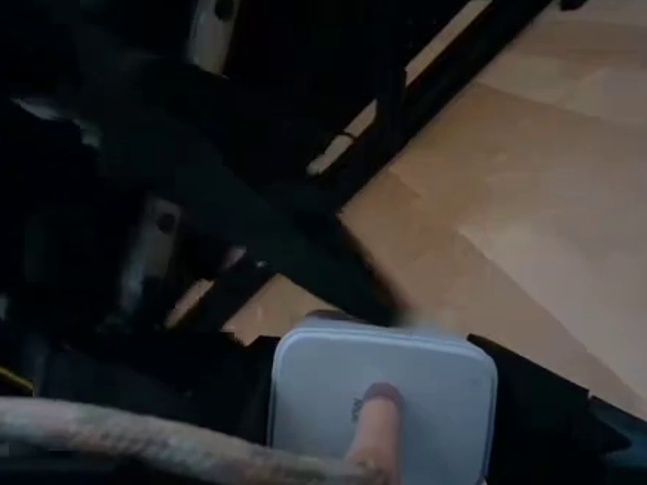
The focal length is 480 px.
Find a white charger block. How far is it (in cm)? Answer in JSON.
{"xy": [339, 356], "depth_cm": 8.3}
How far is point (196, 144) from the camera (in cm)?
10.7
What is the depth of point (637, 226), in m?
0.29
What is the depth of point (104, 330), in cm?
14.2
